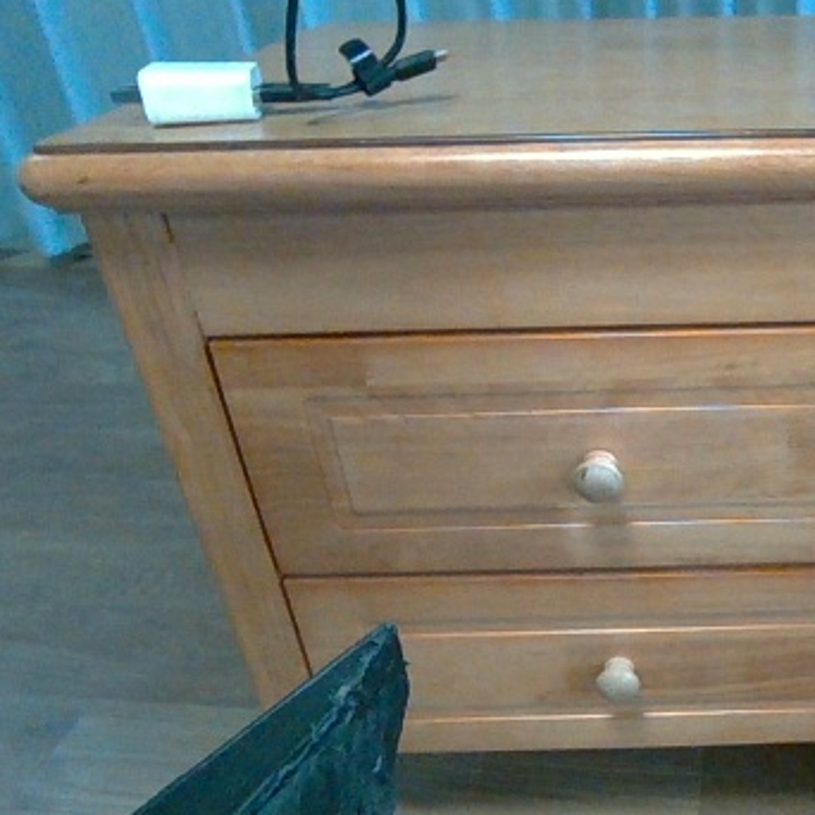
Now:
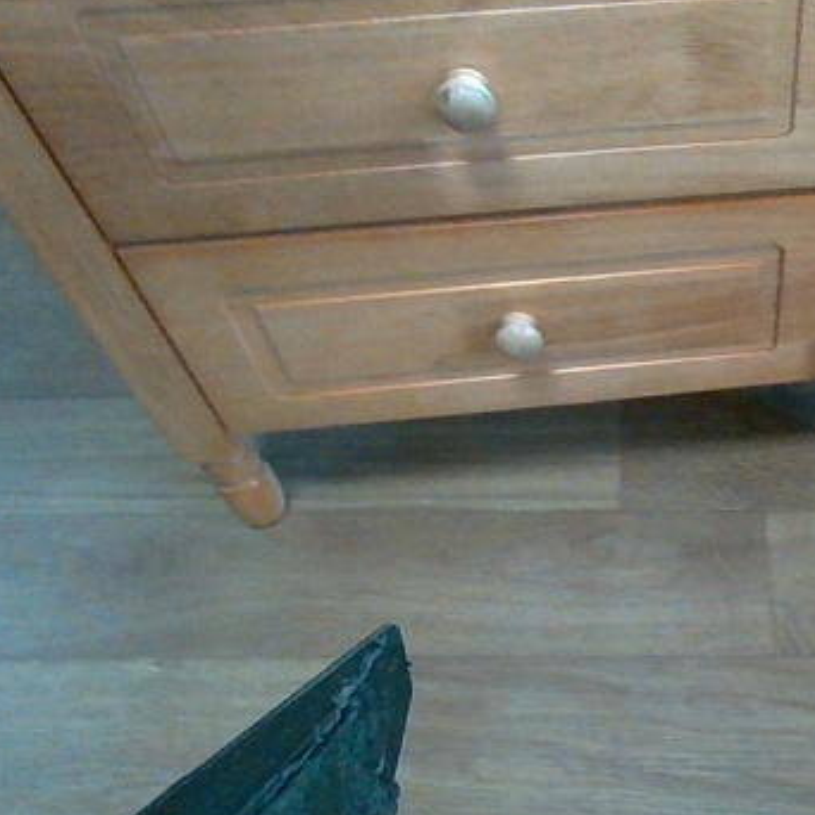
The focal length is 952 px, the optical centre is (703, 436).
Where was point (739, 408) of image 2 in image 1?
out of view
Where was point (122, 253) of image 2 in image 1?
[288, 583]
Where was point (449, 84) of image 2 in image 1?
[586, 463]
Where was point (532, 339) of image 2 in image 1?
[630, 682]
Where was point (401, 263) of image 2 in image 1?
[522, 606]
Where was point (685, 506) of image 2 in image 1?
out of view
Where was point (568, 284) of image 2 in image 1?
[668, 634]
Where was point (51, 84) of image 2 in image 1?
[270, 449]
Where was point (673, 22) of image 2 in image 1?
[777, 422]
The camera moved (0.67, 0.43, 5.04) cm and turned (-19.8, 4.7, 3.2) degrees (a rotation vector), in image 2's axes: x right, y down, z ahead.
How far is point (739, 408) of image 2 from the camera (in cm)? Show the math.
In image 1: out of view, so can't triangulate
Estimated depth ≈ 71.5 cm
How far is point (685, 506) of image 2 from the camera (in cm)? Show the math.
In image 1: out of view, so can't triangulate
Estimated depth ≈ 66.3 cm
